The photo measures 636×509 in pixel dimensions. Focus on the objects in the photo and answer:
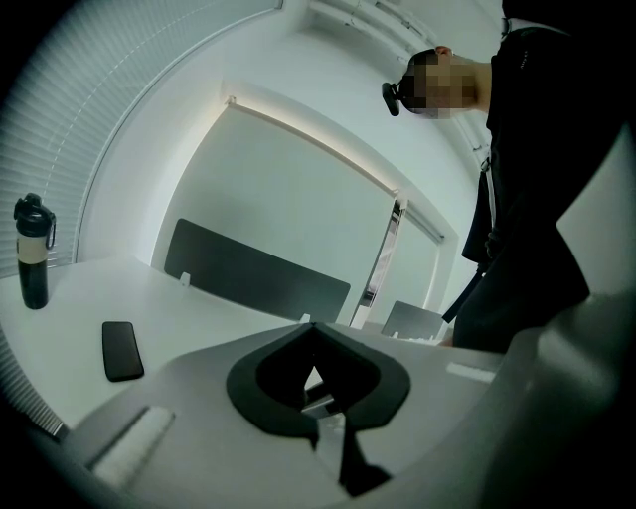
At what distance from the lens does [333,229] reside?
870mm

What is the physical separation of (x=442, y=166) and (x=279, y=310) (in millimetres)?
1768

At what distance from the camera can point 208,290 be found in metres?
0.519

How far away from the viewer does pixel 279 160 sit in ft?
2.388

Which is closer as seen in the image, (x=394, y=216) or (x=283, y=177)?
(x=283, y=177)

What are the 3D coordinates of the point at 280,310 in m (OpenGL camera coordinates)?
(-0.162, -0.248, -0.620)

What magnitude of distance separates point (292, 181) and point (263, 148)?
0.812 ft

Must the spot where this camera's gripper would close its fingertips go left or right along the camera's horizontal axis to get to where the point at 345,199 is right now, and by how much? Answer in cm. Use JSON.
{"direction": "right", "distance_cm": 15.9}

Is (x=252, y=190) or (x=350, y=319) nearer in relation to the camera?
(x=252, y=190)

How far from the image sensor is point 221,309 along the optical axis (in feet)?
1.568

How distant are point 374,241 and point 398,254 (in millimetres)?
290

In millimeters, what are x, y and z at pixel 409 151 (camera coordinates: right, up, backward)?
(670, 748, -869)

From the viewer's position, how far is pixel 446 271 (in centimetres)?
117.8

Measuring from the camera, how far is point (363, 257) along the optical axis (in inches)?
37.80

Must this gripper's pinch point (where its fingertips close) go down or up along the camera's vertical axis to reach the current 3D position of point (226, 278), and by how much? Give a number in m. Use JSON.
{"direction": "down", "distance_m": 0.046}

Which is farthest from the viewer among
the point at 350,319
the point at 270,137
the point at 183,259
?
the point at 350,319

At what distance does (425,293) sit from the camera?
1.257 metres

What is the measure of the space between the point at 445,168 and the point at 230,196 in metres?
1.807

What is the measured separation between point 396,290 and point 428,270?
0.486 metres

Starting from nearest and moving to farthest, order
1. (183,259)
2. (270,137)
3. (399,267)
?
(183,259) → (270,137) → (399,267)

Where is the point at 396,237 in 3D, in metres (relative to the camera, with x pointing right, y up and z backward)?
(0.605, 0.131, -1.084)

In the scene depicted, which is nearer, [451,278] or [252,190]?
[252,190]

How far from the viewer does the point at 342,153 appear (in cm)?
85.2

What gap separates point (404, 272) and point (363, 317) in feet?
1.642

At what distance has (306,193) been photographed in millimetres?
796

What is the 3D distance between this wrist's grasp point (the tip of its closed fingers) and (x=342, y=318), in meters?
0.935

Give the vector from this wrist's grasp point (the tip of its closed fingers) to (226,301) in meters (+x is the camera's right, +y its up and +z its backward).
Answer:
(-0.386, -0.144, -0.436)
